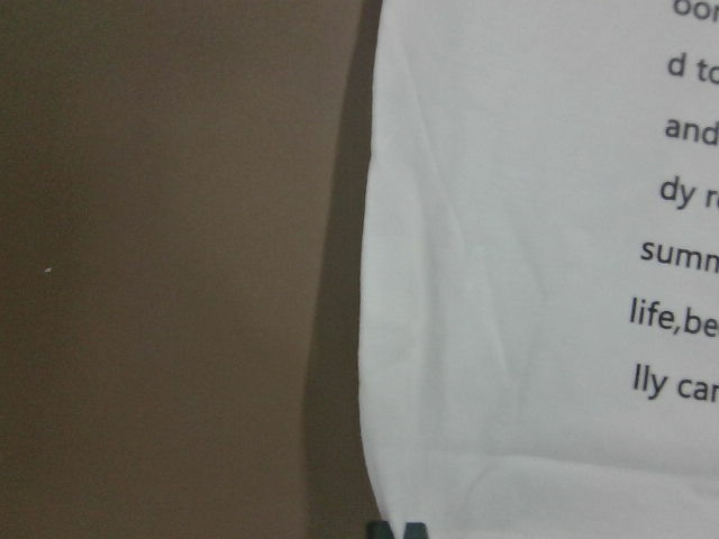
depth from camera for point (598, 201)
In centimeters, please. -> 20.0
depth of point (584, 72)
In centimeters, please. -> 20.2
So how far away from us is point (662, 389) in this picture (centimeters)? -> 19.6
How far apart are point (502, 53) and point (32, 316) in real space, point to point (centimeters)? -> 19.7
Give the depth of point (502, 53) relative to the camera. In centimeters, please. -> 20.0
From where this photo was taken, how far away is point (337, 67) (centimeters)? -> 19.6
